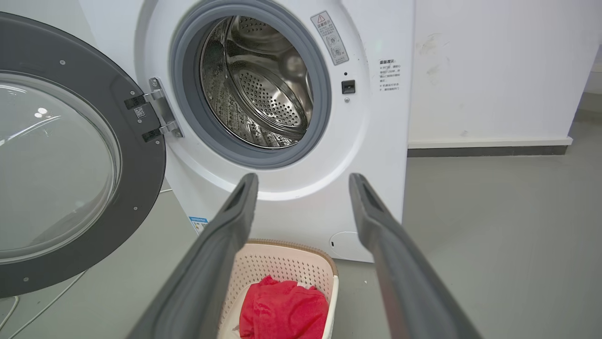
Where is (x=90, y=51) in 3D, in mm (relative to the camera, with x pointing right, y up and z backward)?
(-366, 204, -396)

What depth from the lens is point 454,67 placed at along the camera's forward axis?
81.6cm

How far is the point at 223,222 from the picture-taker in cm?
8.4

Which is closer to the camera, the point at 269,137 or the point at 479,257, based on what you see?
the point at 479,257

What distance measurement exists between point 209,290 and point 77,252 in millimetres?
569

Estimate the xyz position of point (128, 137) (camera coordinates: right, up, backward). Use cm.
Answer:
(-34.2, 6.0, -46.5)

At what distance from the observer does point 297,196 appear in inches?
21.49

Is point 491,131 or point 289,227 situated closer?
point 289,227

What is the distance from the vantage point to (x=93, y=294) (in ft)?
2.344

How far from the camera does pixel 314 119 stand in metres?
0.450

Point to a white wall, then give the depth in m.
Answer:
(493,70), 0.788 m

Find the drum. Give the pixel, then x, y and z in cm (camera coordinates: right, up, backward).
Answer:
[263, 84], at (-12.3, 29.1, -82.5)

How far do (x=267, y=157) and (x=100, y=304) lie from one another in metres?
0.696

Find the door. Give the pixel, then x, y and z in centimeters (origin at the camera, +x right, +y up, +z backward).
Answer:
(141, 156), at (-33.3, 2.4, -49.3)

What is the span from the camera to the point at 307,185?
1.768 ft

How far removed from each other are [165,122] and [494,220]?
3.079 feet

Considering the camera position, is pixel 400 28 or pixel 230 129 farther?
pixel 230 129

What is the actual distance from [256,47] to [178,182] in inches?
19.60

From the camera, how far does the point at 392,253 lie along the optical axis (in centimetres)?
7.5

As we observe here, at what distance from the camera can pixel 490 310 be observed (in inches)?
19.29
